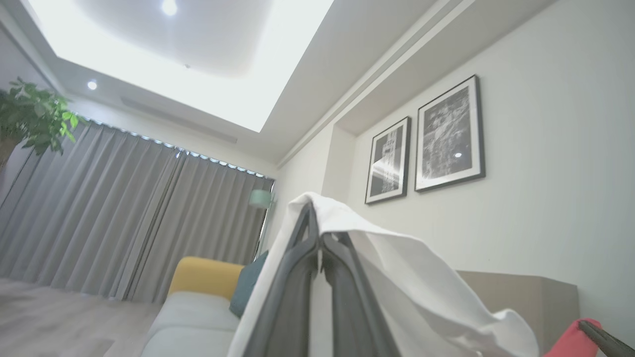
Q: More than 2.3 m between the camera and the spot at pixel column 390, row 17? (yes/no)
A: No
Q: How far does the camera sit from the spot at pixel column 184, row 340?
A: 1.11 m
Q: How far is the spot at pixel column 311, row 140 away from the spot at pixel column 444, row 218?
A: 1.89 m
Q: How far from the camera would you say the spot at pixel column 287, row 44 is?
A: 1.99 m
